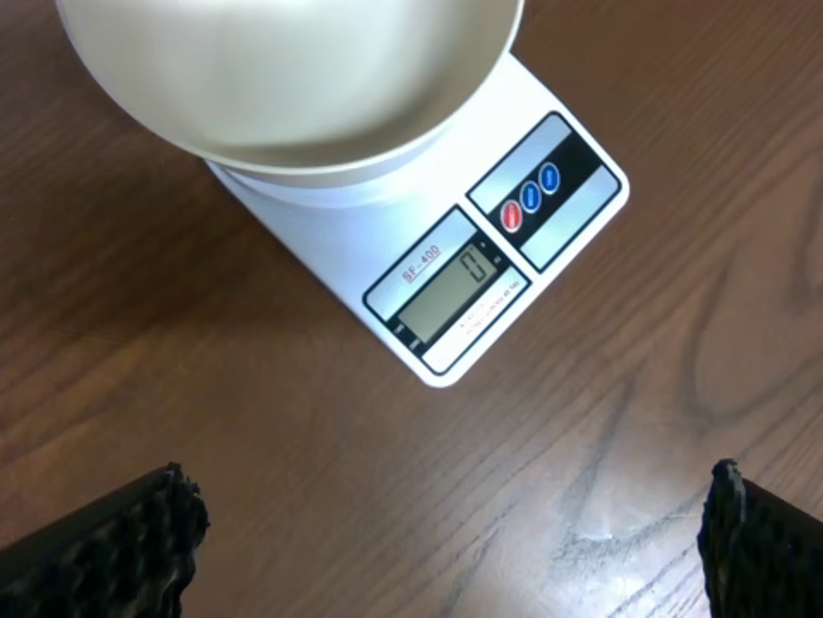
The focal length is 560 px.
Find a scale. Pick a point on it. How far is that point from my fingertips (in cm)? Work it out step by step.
Where the fingertips would meet: pixel (451, 507), depth ~ 9.5 cm
Scale: pixel (436, 242), depth ~ 27.4 cm
Ahead = object depth - fingertip depth = 27.4 - 9.5 = 17.9 cm
Right of the fingertips ~ -0.9 cm
Down from the fingertips ~ -6.7 cm
Total distance = sqrt(ahead**2 + right**2 + down**2) = sqrt(17.9**2 + (-0.9)**2 + (-6.7)**2) = 19.1 cm
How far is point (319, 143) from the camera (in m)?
0.25
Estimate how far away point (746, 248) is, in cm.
31.3
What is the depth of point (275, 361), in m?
0.28
